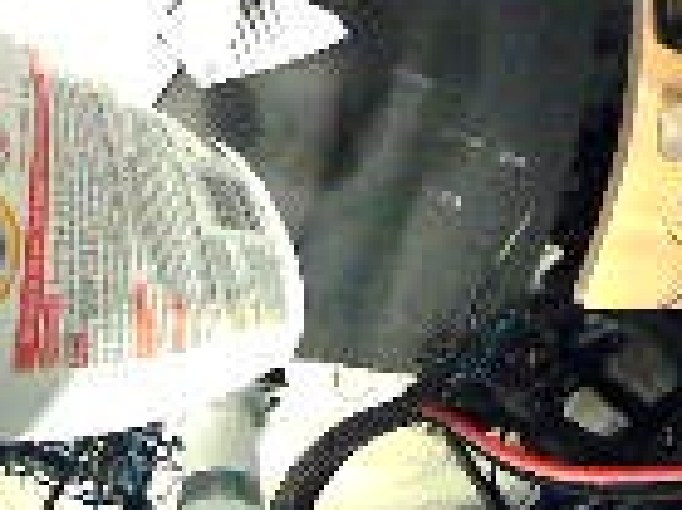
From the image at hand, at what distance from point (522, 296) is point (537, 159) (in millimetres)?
176

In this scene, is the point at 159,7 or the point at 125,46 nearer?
the point at 159,7

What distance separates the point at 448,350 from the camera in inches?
19.41

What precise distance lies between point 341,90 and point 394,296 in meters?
0.232

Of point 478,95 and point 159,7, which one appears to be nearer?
point 159,7

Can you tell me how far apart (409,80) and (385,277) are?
20.8cm

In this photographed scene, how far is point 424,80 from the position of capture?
35.4 cm

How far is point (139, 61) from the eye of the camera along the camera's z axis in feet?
0.862

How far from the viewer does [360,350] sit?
1.488ft

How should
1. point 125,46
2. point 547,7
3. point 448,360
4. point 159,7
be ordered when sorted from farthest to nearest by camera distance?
point 448,360 > point 547,7 > point 125,46 > point 159,7

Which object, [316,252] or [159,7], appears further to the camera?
[316,252]

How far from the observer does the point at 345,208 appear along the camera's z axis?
0.381 metres

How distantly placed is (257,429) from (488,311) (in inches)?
13.65

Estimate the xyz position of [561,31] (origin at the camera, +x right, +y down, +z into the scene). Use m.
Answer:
(0.294, -0.239, 0.383)

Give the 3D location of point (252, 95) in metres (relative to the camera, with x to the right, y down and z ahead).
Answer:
(-0.079, -0.145, 0.314)

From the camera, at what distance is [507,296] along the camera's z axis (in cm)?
48.8

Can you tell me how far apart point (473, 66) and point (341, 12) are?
0.520 ft

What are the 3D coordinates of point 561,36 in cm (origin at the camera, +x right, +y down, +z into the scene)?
(29.3, -23.3, 38.5)

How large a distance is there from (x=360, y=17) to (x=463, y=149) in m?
0.179

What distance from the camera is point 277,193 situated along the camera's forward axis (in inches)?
14.04

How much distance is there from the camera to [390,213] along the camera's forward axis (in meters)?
0.396

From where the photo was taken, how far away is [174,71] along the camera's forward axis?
276 millimetres

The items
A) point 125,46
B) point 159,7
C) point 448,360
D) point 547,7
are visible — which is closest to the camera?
point 159,7
